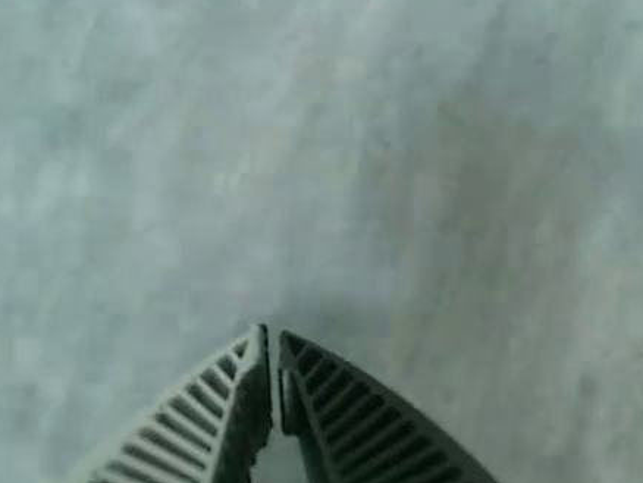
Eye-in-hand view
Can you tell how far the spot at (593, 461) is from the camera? 6.4 in
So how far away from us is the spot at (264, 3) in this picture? 6.3 in
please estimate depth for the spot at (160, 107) 6.0 in
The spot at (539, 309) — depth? 6.5 in
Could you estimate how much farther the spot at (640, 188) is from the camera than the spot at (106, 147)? 1.0 in
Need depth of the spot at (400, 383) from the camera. 6.1 in
